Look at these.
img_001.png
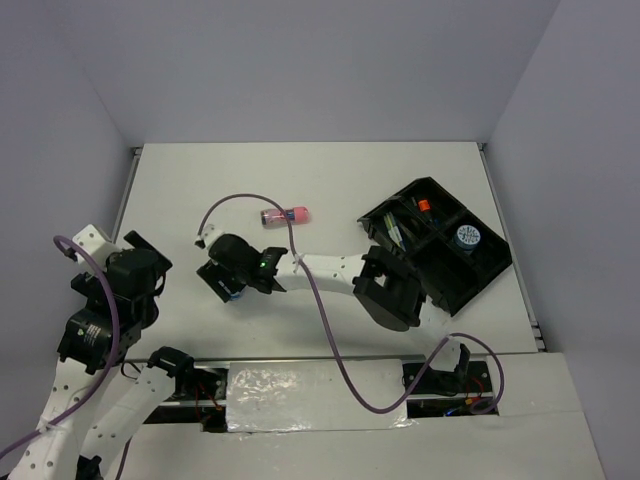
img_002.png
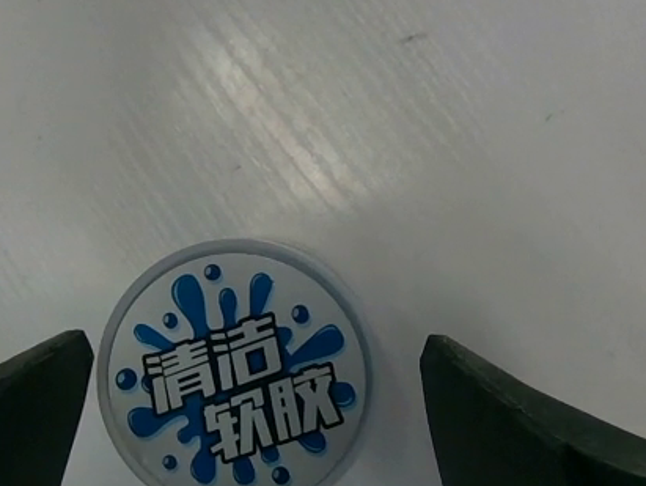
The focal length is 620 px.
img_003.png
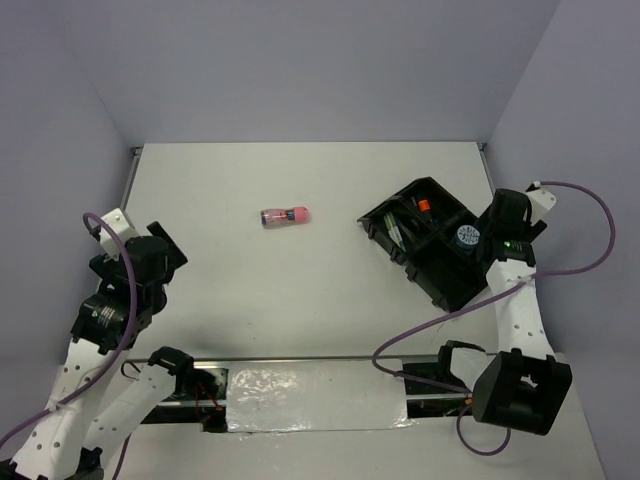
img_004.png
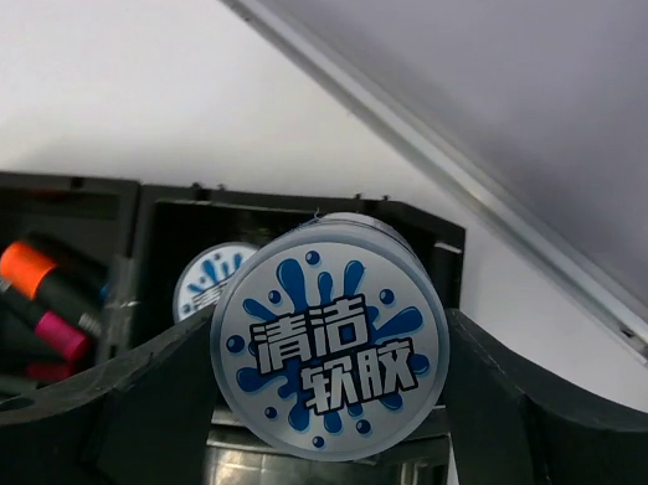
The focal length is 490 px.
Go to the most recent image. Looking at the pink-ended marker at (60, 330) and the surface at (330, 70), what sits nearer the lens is the pink-ended marker at (60, 330).
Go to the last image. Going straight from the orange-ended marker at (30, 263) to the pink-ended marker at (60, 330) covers 4.6 centimetres.
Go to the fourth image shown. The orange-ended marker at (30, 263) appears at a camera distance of 31.4 centimetres.
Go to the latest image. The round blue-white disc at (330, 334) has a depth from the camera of 11.4 centimetres.
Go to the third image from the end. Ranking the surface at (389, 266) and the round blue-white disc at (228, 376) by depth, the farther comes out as the surface at (389, 266).
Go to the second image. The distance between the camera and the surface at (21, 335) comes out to 20.2 centimetres.
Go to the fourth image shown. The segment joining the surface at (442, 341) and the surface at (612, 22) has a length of 15.8 centimetres.
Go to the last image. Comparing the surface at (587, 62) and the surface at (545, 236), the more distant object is the surface at (545, 236).
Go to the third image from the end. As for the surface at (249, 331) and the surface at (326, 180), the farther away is the surface at (326, 180).
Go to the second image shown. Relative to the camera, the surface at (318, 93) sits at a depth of 20.2 centimetres.
